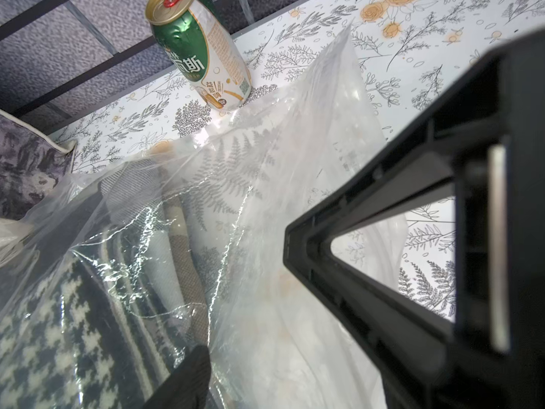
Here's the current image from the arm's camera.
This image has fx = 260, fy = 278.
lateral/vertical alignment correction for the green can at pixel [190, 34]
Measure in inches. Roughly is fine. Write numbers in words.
left four inches, up five inches
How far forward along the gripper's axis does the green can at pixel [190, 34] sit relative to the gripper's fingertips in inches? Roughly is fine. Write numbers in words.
eight inches
